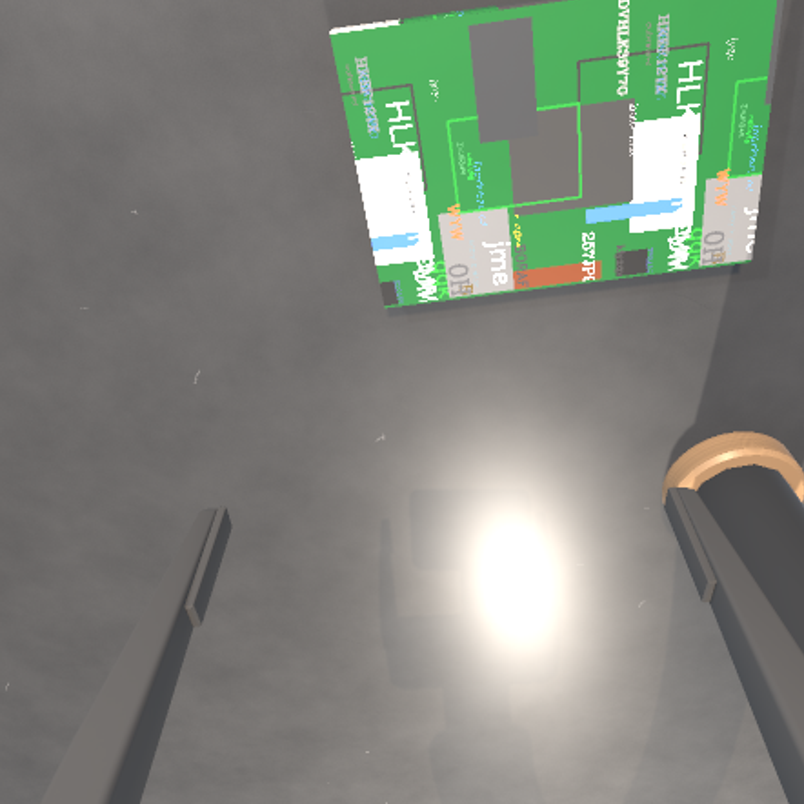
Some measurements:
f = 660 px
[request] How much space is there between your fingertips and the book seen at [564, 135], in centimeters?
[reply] Something like 23.4 centimeters.
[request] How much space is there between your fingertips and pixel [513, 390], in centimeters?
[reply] Something like 27.9 centimeters.
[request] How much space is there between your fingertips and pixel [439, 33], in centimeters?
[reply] Something like 23.4 centimeters.
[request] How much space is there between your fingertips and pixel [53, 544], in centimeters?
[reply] Something like 44.5 centimeters.
